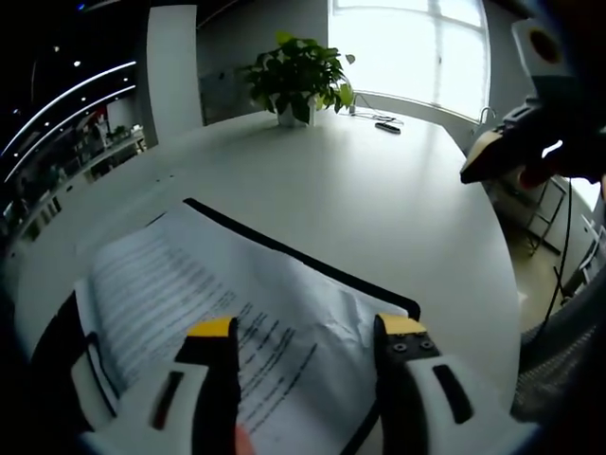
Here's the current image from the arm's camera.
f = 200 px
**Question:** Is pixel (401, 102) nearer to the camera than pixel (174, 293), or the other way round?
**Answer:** pixel (174, 293)

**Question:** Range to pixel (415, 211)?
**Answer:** 22.9 cm

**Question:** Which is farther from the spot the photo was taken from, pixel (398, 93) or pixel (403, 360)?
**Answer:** pixel (398, 93)

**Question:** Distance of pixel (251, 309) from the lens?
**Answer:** 12.4 cm

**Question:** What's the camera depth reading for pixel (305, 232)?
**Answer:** 20.1 cm

